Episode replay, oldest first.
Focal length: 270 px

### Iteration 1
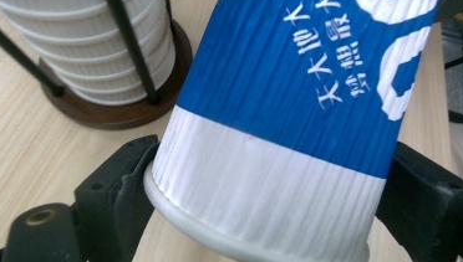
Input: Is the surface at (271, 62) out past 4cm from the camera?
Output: Yep.

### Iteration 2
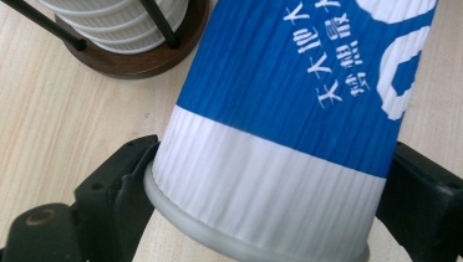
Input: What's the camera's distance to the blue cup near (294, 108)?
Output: Approx. 5.1cm.

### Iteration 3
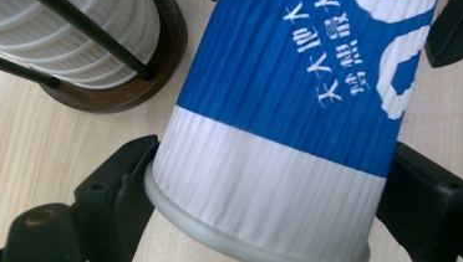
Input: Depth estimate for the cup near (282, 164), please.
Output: Approx. 5.1cm.

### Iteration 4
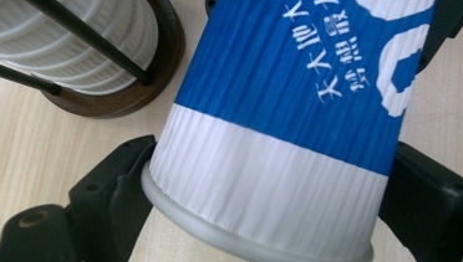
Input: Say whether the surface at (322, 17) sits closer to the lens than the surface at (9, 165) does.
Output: Yep.
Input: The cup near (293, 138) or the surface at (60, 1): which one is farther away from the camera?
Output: The surface at (60, 1).

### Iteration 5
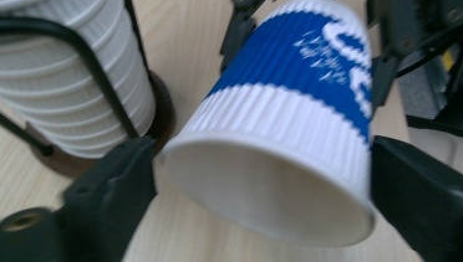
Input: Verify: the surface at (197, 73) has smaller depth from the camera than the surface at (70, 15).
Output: Nope.

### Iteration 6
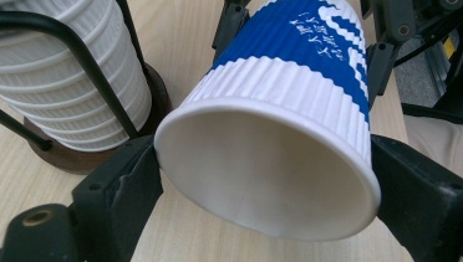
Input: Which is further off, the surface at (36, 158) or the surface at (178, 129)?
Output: The surface at (36, 158).
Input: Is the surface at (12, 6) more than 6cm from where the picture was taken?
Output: Yep.
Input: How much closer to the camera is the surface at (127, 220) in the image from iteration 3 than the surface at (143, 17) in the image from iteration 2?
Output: 7.9cm.
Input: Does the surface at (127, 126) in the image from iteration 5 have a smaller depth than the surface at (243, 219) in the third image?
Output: Nope.
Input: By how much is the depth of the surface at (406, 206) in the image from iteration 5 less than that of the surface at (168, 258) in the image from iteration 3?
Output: 9.5cm.
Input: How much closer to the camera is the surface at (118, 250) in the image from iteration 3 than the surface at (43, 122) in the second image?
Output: 12.5cm.
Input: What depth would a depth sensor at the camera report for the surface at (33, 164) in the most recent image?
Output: Approx. 19.9cm.
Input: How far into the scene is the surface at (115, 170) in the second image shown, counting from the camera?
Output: Approx. 6.9cm.
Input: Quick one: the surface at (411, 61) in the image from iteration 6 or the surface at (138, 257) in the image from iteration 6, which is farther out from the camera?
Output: The surface at (411, 61) in the image from iteration 6.
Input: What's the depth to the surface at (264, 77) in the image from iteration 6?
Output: Approx. 6.8cm.
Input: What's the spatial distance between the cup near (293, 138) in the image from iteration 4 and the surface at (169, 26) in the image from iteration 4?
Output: Approx. 15.9cm.
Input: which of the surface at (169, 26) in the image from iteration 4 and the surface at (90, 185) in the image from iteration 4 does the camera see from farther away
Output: The surface at (169, 26) in the image from iteration 4.
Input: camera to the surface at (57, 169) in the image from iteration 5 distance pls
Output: Approx. 18.7cm.
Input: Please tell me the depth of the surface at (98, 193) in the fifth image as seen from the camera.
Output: Approx. 6.3cm.
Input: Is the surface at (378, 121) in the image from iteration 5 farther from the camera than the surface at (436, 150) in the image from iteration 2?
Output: Yep.
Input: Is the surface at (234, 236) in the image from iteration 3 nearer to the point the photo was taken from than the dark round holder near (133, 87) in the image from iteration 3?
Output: Yep.
